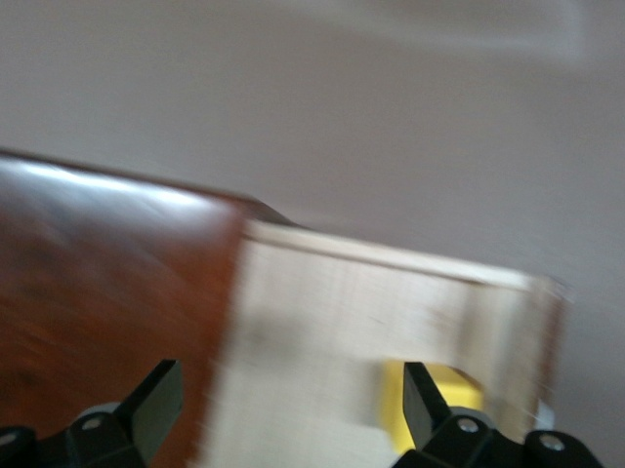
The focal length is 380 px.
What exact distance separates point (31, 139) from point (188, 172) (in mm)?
183

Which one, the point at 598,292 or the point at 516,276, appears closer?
the point at 516,276

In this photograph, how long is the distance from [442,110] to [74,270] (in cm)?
36.8

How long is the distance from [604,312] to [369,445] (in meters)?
0.292

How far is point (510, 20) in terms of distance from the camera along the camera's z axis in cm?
40.3

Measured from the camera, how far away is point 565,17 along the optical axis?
40.1 cm

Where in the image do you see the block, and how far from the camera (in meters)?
[462, 389], 0.260 meters

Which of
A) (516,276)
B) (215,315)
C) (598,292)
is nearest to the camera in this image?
(215,315)

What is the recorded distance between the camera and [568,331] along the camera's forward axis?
39.4 cm

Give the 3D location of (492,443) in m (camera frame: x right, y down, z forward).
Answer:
(0.047, 0.055, 0.101)

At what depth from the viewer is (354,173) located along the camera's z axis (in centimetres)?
40.5

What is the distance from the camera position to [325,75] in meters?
0.409

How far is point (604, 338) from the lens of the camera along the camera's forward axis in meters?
0.393

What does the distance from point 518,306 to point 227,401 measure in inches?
8.82

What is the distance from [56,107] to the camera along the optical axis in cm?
41.8

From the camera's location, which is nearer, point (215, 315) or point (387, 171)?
point (215, 315)

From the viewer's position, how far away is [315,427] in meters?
0.294

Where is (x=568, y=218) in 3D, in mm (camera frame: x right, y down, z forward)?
(268, -20, 397)
